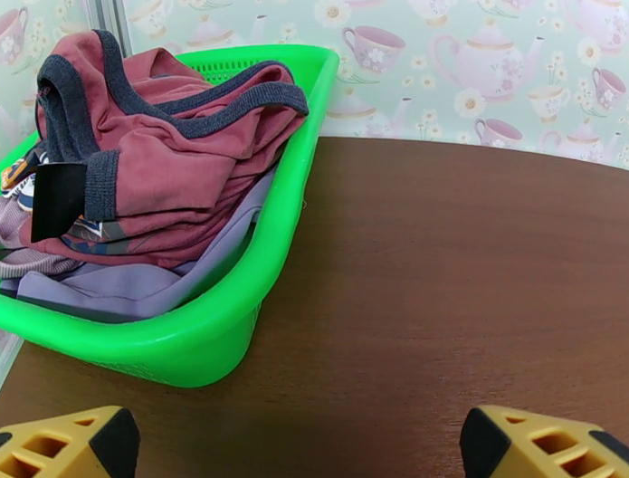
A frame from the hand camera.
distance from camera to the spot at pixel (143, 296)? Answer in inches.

7 in

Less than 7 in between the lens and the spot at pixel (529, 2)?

no

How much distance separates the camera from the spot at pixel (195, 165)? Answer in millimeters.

172 mm

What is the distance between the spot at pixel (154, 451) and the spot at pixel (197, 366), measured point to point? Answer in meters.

0.06 m

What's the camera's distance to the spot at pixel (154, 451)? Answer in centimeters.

17 cm

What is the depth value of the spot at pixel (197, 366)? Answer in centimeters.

17 cm

